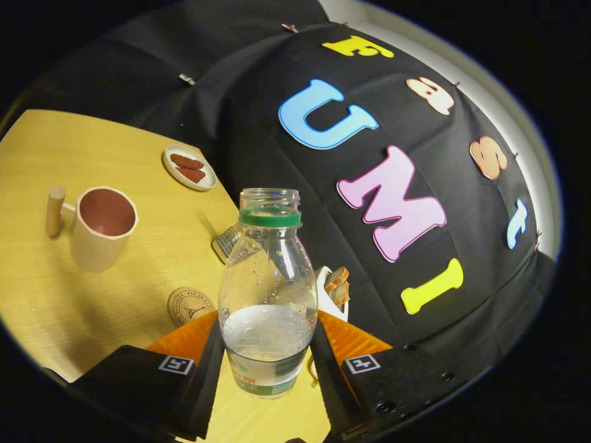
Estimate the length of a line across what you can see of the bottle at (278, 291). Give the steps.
Physical size: about 5.3 cm
Opposite edges: (218, 291), (316, 291)
Size in the image = 316 - 218 = 98 px
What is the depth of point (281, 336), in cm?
9.5
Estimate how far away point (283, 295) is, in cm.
9.5
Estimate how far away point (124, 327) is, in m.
0.183
